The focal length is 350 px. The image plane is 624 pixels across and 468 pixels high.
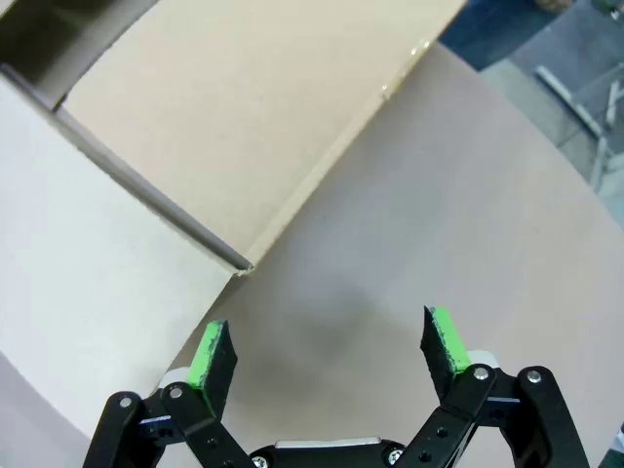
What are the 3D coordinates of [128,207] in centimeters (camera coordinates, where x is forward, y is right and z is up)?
(13.4, -7.6, 1.4)

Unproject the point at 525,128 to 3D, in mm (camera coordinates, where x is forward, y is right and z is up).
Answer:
(278, 198, 105)

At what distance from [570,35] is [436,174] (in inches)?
59.47

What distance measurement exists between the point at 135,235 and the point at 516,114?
0.321 meters

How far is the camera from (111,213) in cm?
13.3

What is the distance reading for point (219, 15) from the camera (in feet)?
0.467

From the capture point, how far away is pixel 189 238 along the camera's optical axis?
0.136m

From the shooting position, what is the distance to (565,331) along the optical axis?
26.3cm

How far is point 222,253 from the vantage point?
14.0 centimetres

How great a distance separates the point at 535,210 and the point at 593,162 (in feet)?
3.654

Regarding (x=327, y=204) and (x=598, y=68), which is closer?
(x=327, y=204)

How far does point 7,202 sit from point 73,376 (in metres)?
0.090

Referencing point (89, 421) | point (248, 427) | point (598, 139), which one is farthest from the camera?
point (598, 139)

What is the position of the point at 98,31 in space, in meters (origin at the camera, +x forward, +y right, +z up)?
(0.241, -0.193, 0.190)

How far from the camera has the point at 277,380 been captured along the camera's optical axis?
0.234 metres

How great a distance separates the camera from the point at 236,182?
140 millimetres

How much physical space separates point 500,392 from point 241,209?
11.4 centimetres

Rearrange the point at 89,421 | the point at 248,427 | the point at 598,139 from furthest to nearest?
1. the point at 598,139
2. the point at 248,427
3. the point at 89,421

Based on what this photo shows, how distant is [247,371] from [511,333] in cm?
21.2

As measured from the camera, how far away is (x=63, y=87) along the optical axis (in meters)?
0.233

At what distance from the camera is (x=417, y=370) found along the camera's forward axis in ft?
0.806

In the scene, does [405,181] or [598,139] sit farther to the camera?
[598,139]

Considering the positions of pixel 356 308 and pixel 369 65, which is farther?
pixel 356 308
